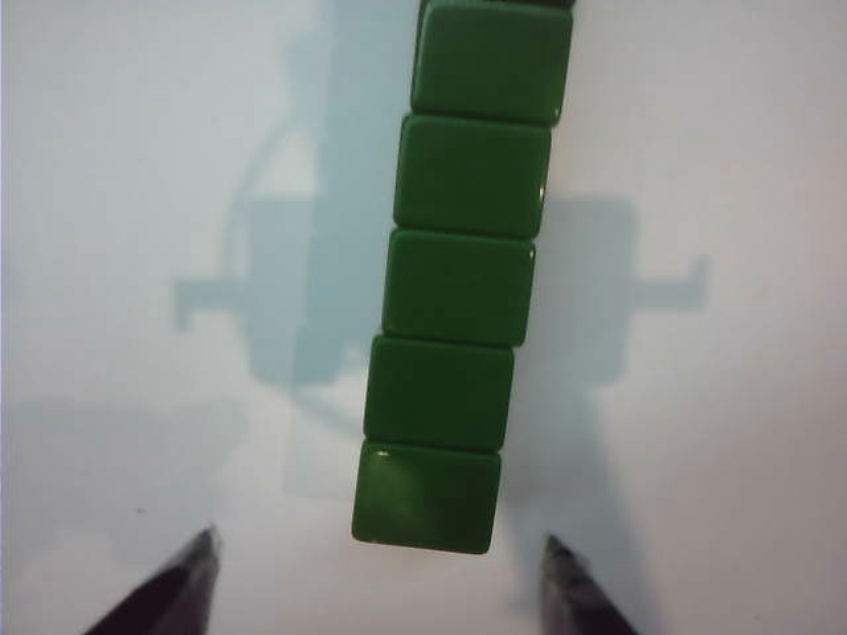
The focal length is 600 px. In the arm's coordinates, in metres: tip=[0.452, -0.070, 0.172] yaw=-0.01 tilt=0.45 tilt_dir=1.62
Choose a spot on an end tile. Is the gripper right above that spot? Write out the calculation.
End tile: at (426, 496)
Spot straight below the gripper: (411, 426)
Error right in the image ≈ 0.005 m
Error up in the image ≈ -0.023 m
Image right, in the arm's axes = (cos(yaw), sin(yaw)) = (cos(-0.01), sin(-0.01)) = (1.000, -0.010)
Image up, in the arm's axes = (-sin(yaw), cos(yaw)) = (0.010, 1.000)
Move = error right × image right + error up × image up = 0.005 × (1.000, -0.010) + (-0.023) × (0.010, 1.000) = (0.005, -0.023) m
Goal = tip + move = (0.452, -0.070) + (0.005, -0.023) = (0.457, -0.093) m
Length of the move = √(0.005² + (-0.023)²) = 0.024 m
Lined up (within 0.02 m)? 0.024 ≥ 0.02, so no
